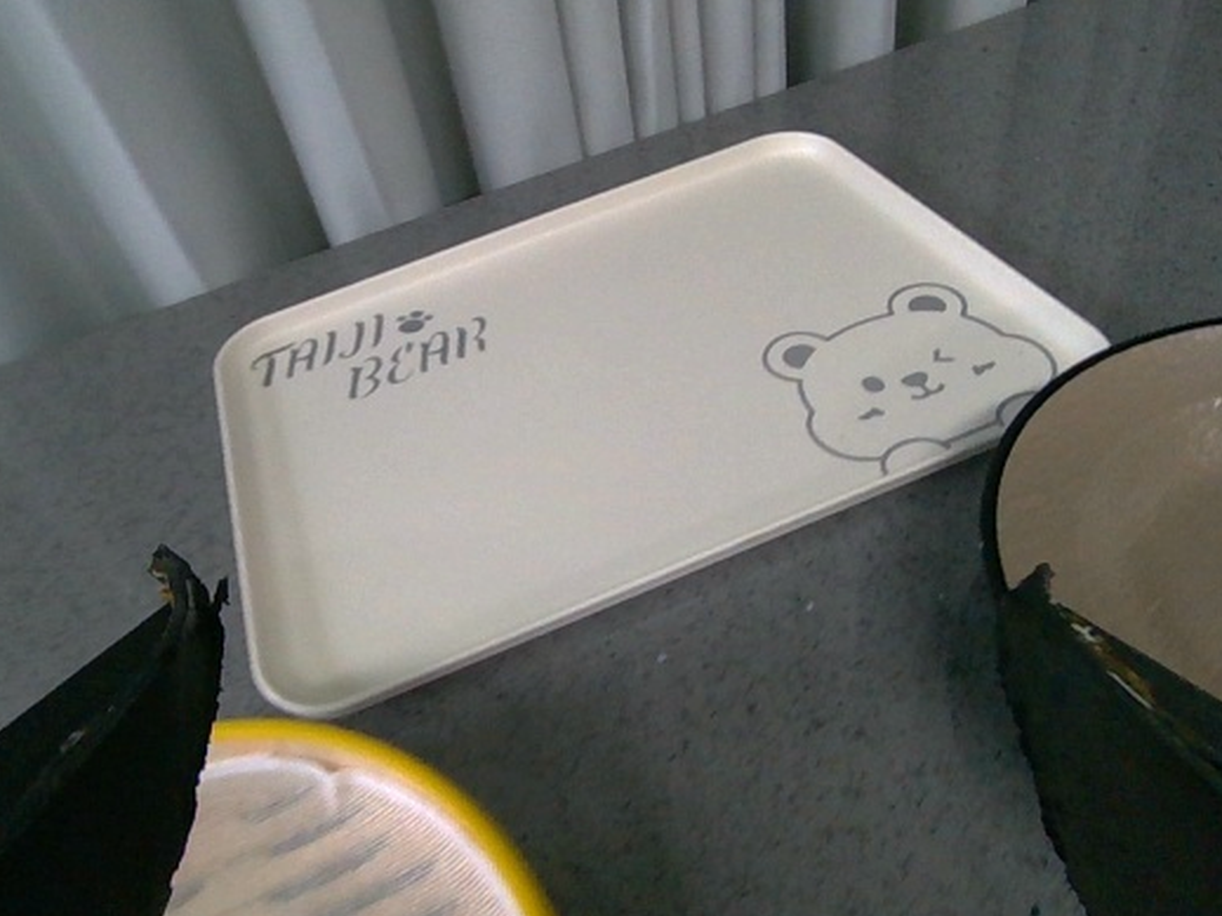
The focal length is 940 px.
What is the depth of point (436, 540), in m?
0.41
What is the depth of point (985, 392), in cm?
40.8
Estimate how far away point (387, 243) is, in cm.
61.8
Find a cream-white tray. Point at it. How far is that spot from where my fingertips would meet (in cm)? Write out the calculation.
Where the fingertips would meet: at (596, 622), depth ≈ 10.2 cm
Cream-white tray: at (545, 420), depth ≈ 45.8 cm
Ahead = object depth - fingertip depth = 45.8 - 10.2 = 35.6 cm
Right of the fingertips ≈ 0.6 cm
Down from the fingertips ≈ -2.3 cm
Total distance = √(ahead² + right² + down²) = √(35.6² + 0.6² + (-2.3)²) = 35.7 cm
